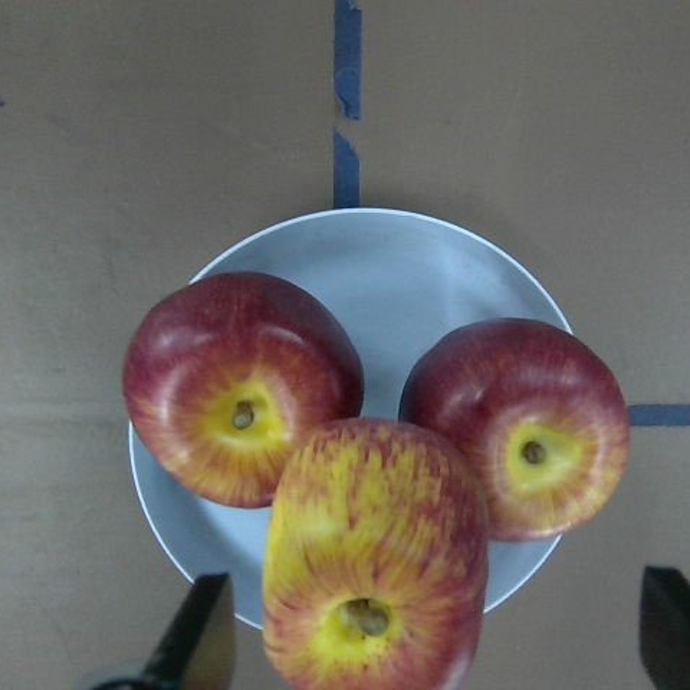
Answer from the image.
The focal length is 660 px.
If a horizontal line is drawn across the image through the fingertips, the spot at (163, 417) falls above it.
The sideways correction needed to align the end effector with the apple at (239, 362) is 5.6 cm to the left.
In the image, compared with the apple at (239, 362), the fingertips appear lower.
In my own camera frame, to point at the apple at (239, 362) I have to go up.
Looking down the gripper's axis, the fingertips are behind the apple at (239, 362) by 4.4 cm.
